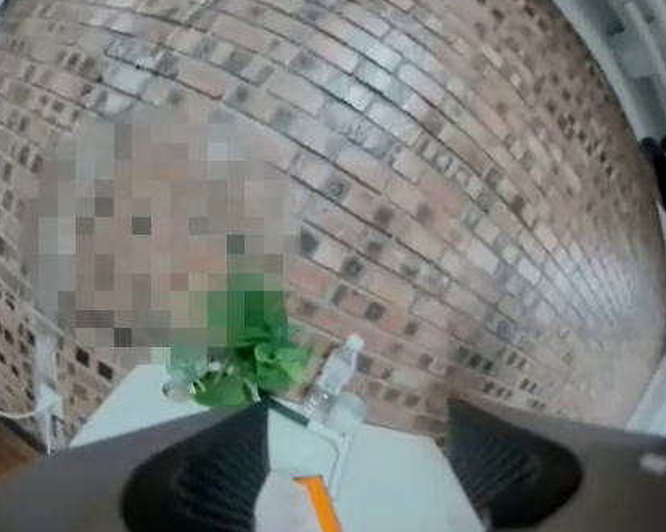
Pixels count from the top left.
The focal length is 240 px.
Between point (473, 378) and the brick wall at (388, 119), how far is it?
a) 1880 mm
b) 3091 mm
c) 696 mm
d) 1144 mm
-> c) 696 mm
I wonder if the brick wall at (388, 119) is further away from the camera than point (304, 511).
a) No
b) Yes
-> b) Yes
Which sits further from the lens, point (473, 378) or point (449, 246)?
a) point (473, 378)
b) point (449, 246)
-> a) point (473, 378)
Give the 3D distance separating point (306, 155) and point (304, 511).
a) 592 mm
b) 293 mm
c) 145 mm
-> a) 592 mm
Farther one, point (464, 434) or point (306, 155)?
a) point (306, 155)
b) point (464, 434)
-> a) point (306, 155)
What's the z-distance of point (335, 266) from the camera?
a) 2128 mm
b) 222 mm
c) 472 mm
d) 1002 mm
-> c) 472 mm
